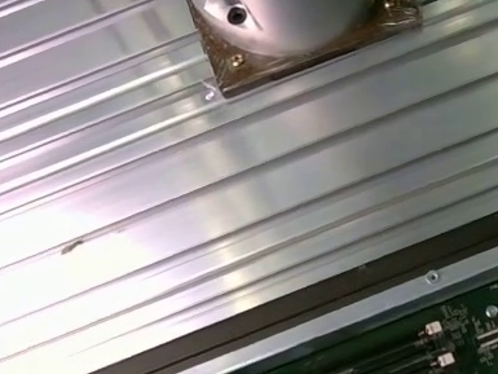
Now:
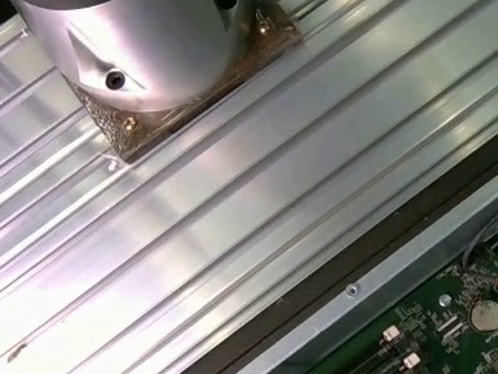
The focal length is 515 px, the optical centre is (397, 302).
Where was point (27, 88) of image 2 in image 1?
[150, 1]
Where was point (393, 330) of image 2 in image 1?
[437, 326]
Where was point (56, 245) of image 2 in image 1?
[136, 156]
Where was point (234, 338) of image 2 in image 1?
[309, 290]
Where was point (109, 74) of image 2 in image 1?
[232, 8]
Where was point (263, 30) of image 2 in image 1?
[387, 5]
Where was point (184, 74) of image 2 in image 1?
[301, 26]
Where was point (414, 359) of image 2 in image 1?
[449, 358]
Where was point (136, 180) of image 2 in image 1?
[228, 115]
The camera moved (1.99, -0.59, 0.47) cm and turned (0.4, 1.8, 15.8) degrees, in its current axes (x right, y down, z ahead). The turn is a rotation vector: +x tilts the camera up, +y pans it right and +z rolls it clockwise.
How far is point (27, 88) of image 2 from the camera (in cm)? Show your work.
In image 1: (150, 1)
Lens distortion: too large to triangulate
Estimated depth ≈ 38.6 cm
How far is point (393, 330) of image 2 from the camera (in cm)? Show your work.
In image 1: (437, 326)
Lens distortion: small
Without the rotation = (437, 326) rotated by (-0.4, -1.8, -15.8) degrees = (426, 320)
Parallax in x = 426 − 393 = 33 px
Pixels from centre = 426 − 397 = 29 px
Depth = (focal length × move right − pixels from centre × move ahead) ÷ parallax = (515 × 1.99 − 29 × 0.47) ÷ 33 = (1024.85 − 13.63) ÷ 33 = 1011.22 ÷ 33 = 30.6 cm
